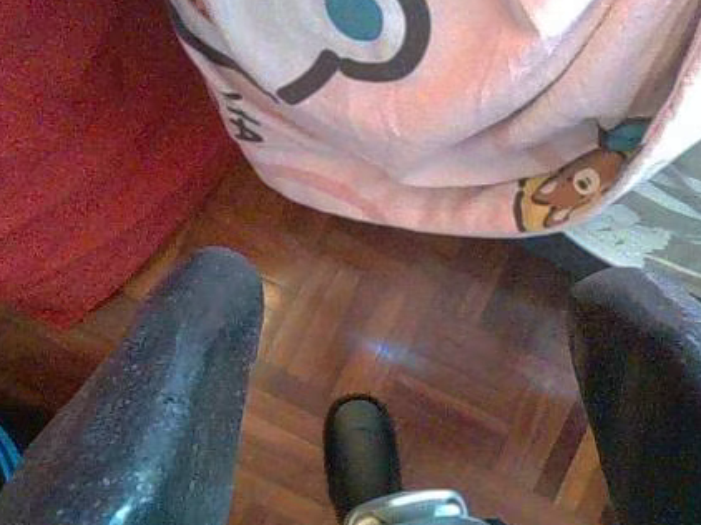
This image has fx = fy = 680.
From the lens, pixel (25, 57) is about 35.5 centimeters away.
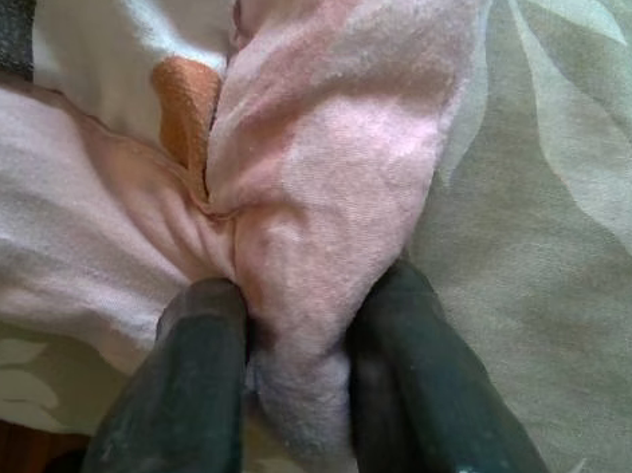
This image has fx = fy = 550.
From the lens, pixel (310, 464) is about 9.0 centimeters away.
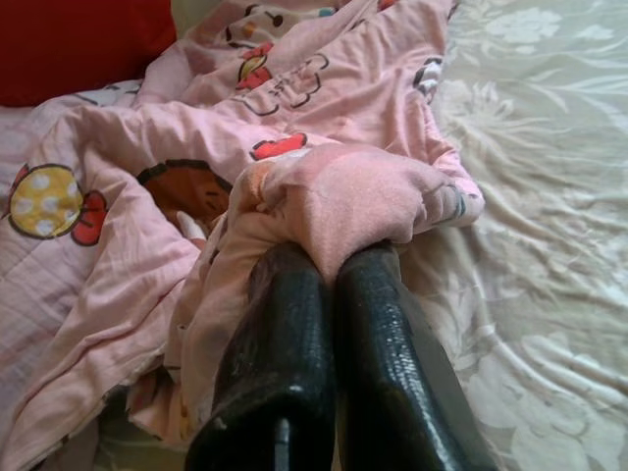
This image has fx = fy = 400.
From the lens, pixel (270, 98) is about 54.4 centimeters away.
